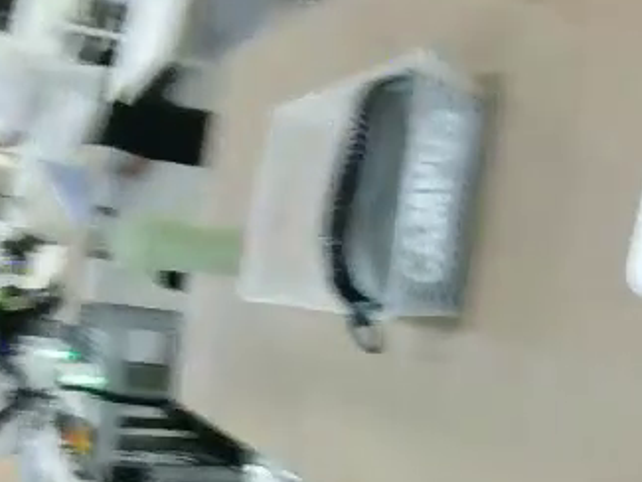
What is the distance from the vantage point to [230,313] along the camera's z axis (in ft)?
3.297

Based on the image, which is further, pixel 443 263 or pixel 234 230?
pixel 234 230

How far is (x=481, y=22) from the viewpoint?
615 mm

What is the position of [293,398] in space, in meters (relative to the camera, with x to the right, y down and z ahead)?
(-0.033, 0.176, 0.794)

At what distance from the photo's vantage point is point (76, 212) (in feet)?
6.987

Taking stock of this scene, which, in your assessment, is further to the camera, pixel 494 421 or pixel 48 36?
pixel 48 36

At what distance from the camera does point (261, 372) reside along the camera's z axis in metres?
0.880

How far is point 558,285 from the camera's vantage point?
0.477m

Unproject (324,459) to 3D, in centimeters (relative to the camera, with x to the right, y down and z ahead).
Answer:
(0.2, 22.4, 71.6)

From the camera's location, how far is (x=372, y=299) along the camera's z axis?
0.540 meters

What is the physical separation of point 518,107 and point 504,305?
0.519ft

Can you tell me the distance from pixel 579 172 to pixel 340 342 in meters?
0.336

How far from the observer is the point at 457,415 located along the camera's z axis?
55.0 centimetres

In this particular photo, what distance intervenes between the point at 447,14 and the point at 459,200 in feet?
0.700

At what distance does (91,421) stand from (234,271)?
145.5 centimetres

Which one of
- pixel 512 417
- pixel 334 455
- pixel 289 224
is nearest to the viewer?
pixel 512 417

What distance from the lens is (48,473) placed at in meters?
2.605

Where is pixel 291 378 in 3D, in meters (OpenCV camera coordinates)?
(-0.035, 0.156, 0.808)

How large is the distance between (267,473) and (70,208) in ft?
4.475

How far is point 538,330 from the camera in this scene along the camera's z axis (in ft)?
1.596

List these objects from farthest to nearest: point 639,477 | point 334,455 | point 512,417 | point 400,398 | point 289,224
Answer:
point 289,224 > point 334,455 > point 400,398 > point 512,417 > point 639,477

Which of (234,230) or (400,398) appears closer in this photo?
(400,398)

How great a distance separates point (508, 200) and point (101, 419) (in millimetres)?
1946
